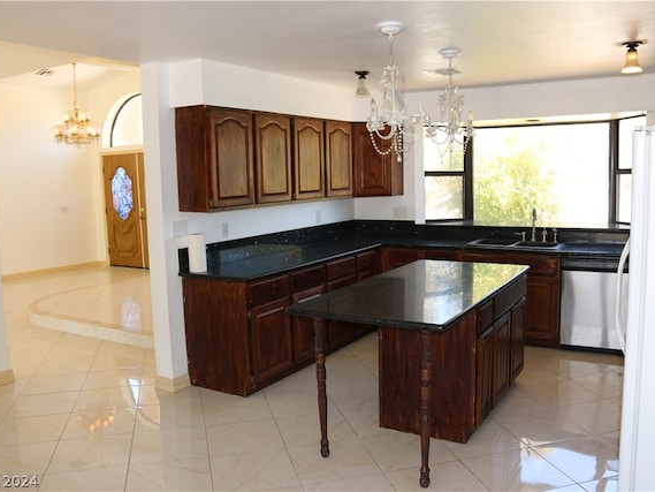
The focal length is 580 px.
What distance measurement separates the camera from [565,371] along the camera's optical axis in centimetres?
440

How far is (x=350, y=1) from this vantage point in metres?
2.69

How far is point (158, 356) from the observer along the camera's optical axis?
14.0ft

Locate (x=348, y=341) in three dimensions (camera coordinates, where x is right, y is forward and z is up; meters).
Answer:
(0.18, 5.19, -0.85)

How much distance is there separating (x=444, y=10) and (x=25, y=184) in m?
7.72

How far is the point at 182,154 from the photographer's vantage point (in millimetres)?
4135

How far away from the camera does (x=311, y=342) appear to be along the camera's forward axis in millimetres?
4600

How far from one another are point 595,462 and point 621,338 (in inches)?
48.7

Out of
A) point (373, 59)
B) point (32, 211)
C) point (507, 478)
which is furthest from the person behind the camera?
point (32, 211)

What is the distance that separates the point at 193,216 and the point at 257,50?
1298 millimetres

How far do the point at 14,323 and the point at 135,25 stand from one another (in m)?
4.47

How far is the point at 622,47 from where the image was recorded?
3761 mm

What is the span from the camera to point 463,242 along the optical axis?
565 centimetres

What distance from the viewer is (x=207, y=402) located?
3964 mm

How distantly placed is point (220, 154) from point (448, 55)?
1678mm

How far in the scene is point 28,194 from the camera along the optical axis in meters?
8.75

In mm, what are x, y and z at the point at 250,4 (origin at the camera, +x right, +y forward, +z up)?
(-355, 2692, 1112)

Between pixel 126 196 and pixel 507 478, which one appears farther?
pixel 126 196

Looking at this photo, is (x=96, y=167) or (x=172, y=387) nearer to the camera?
(x=172, y=387)

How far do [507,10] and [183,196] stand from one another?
95.7 inches

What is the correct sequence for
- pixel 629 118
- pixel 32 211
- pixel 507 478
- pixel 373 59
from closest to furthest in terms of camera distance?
pixel 507 478 → pixel 373 59 → pixel 629 118 → pixel 32 211

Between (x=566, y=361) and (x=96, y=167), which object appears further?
(x=96, y=167)

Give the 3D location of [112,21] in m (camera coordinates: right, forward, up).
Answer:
(-1.08, 2.94, 1.12)
